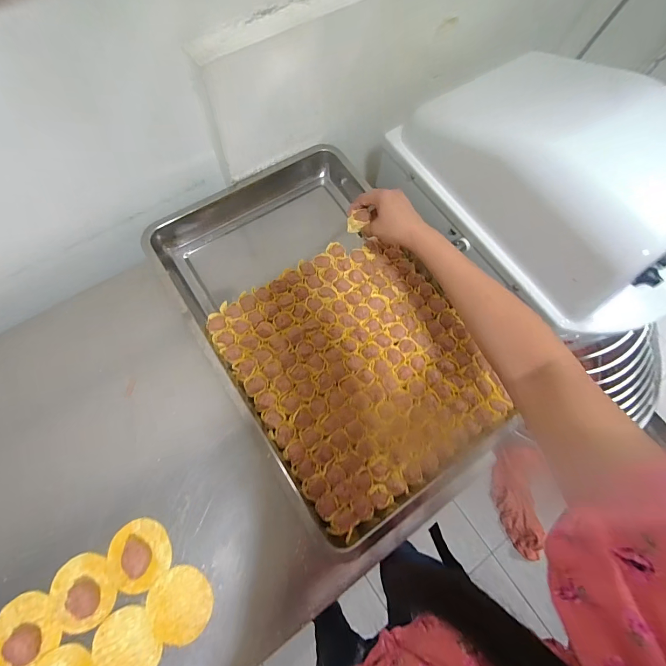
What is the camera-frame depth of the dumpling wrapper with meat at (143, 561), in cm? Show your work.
Edges: (139, 518), (139, 594)
True size across the line of sight ≈ 10.0 cm
Size in pixels = 594 - 518 = 76 px
Focal length ≈ 350 px
Depth = focal length × true size / size in pixels = 350 × 10.0 / 76 = 46.1 cm
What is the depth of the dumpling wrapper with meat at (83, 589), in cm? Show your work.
Edges: (72, 558), (95, 628)
True size across the line of sight ≈ 9.3 cm
Size in pixels = √((95 - 72)² + (628 - 558)²) = 74 px
Depth = focal length × true size / size in pixels = 350 × 9.3 / 74 = 44.0 cm
